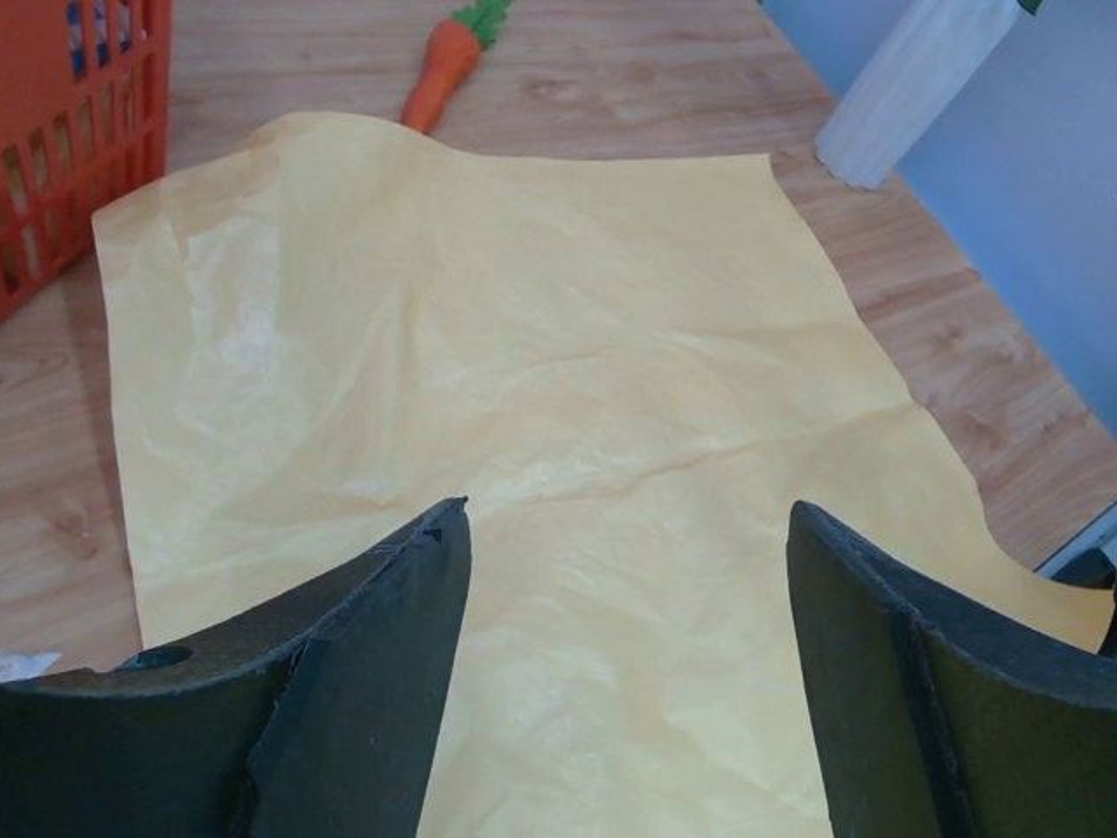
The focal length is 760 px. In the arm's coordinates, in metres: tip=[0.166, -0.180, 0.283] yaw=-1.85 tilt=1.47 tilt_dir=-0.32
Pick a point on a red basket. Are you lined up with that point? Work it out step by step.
Red basket: at (20, 79)
Spot straight below the gripper: (429, 749)
Offset right in the picture ≈ -0.220 m
Offset up in the picture ≈ 0.218 m
Picture right, in the arm's axes = (cos(yaw), sin(yaw)) = (cos(-1.85), sin(-1.85)) = (-0.276, -0.961)
Picture up, in the arm's axes = (-sin(yaw), cos(yaw)) = (0.961, -0.276)
Move = offset right · picture right + offset up · picture up = -0.220 · (-0.276, -0.961) + 0.218 · (0.961, -0.276) = (0.270, 0.151) m
Goal = tip + move = (0.166, -0.180) + (0.270, 0.151) = (0.436, -0.029) m
Length of the move = √(0.270² + 0.151²) = 0.309 m
Lined up (within 0.02 m)? 0.309 ≥ 0.02, so no
